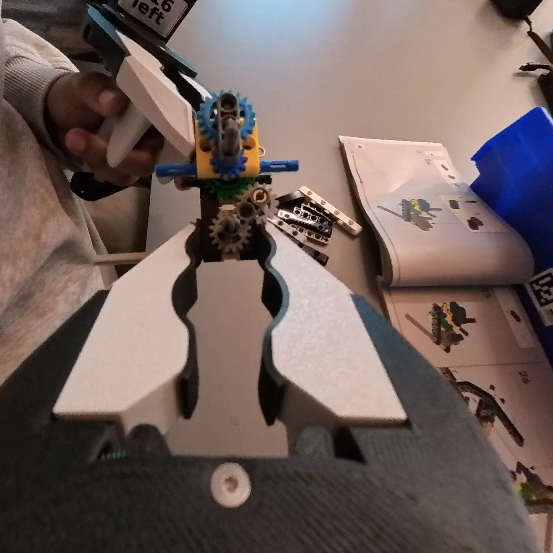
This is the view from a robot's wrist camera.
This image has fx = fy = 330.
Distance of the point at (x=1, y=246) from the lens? 16.9 cm
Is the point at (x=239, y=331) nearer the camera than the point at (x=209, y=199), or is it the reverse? The point at (x=209, y=199)
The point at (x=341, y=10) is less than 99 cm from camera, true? Yes
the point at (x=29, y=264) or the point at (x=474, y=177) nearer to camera The point at (x=29, y=264)
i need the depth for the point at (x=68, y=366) 6.8 cm
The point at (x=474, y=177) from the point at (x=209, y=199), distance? 36.9 cm
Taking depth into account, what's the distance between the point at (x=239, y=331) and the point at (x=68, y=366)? 19.3 cm
